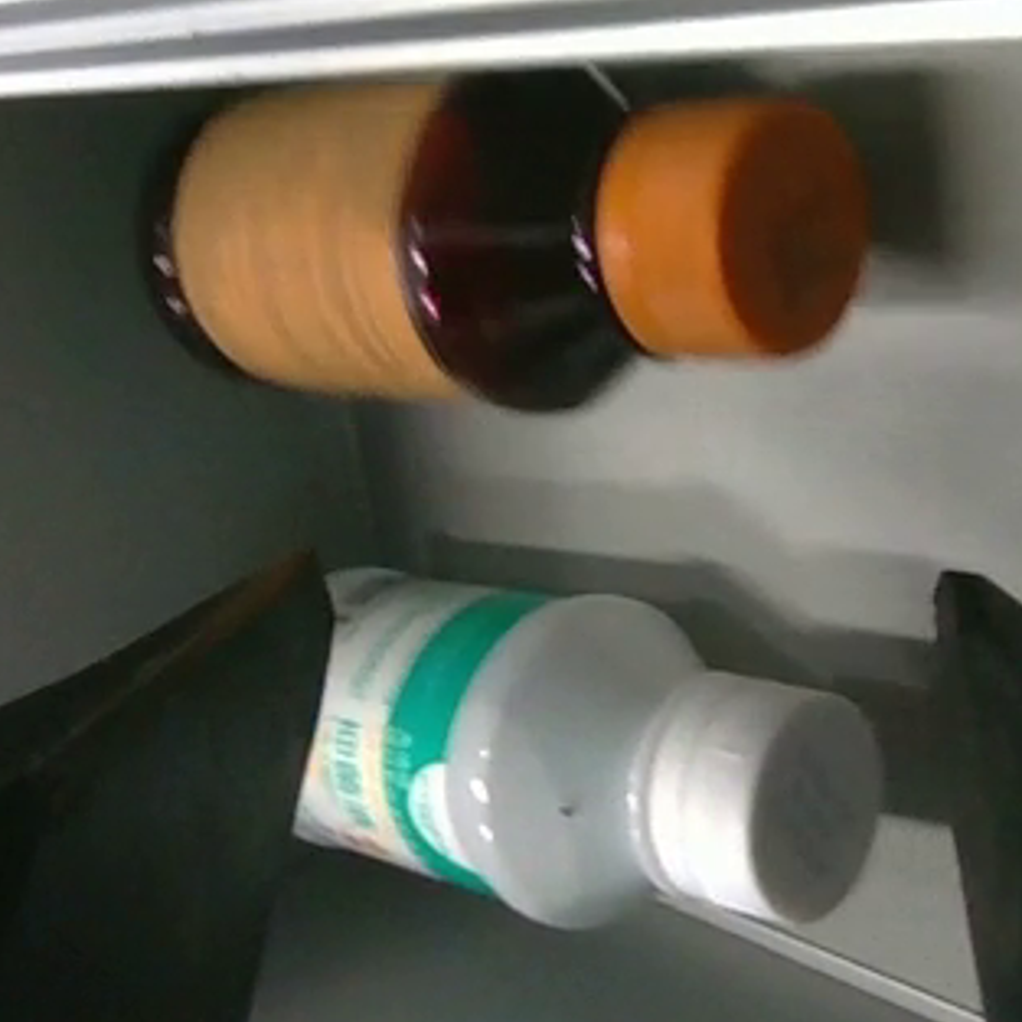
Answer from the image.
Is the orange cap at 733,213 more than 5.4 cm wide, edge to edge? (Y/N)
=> N
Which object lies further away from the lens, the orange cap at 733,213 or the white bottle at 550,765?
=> the white bottle
